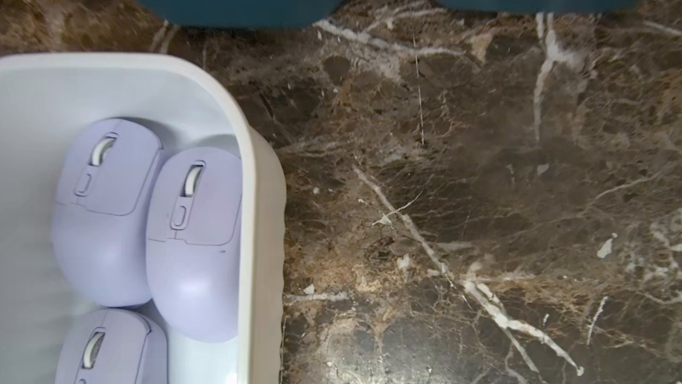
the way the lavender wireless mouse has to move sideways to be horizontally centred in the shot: right.
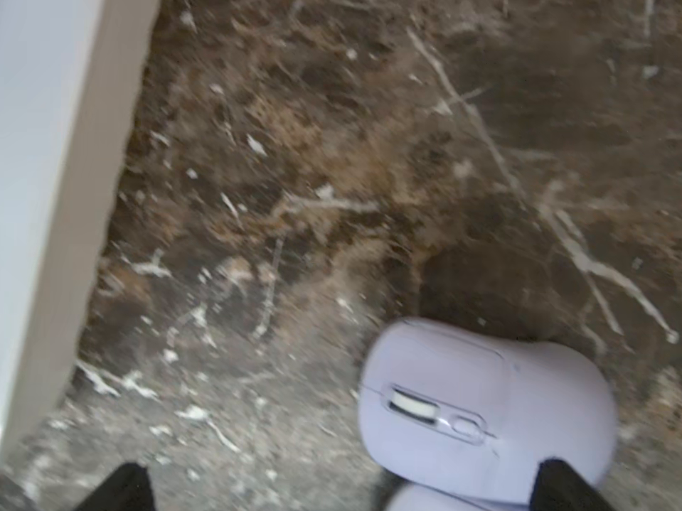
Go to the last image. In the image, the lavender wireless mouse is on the right.
